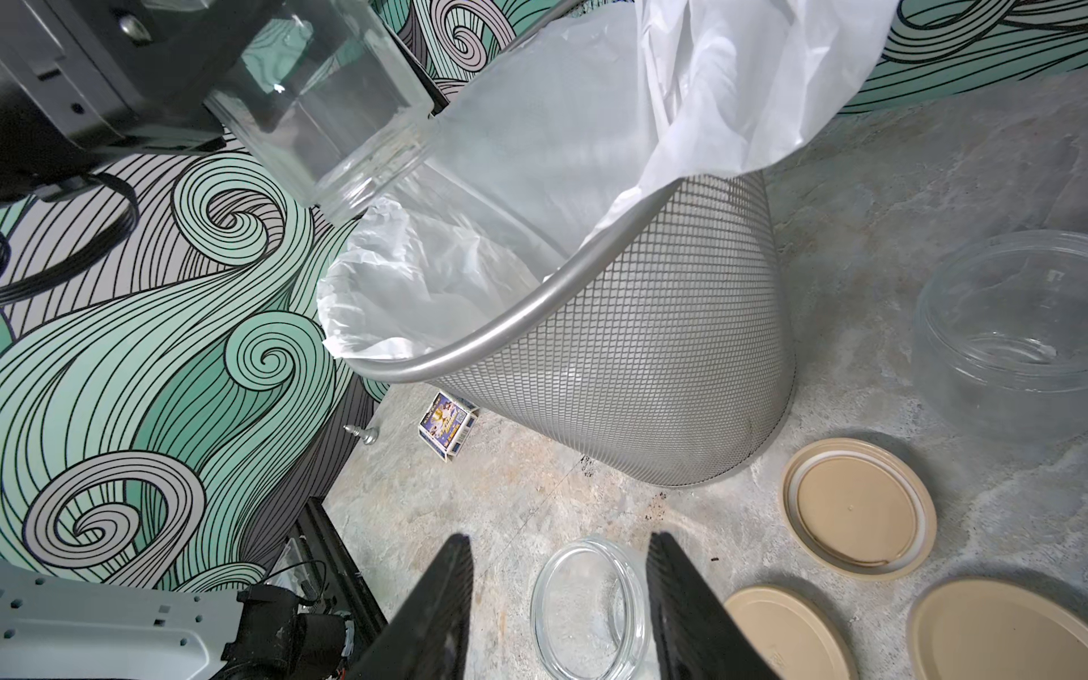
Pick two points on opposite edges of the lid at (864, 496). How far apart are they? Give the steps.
Physical size ≈ 8.2 cm
Opposite edges: (826, 563), (890, 453)
Apparent size = √((890 - 826)² + (563 - 453)²) = 127 px
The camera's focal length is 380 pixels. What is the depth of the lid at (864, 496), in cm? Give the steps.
Depth = focal length · physical size / apparent size = 380 · 8.2 / 127 = 24.5 cm
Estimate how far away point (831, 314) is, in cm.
34.0
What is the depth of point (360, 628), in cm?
48.6
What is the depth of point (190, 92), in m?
0.137
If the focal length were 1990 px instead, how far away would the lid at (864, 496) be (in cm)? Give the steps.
Depth = focal length · physical size / apparent size = 1990 · 8.2 / 127 = 128.5 cm
